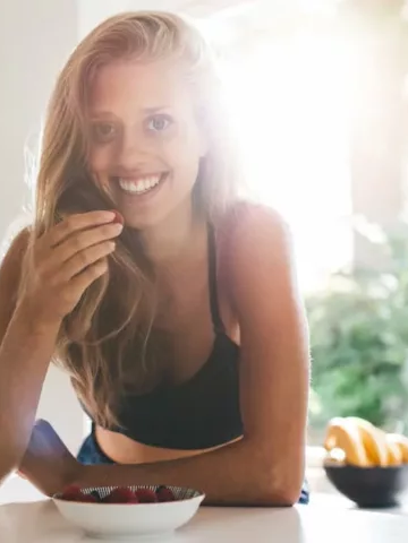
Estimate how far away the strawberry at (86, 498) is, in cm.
100.5
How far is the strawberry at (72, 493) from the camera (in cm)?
101.7
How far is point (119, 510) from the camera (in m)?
0.941
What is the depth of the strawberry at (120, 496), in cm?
98.2
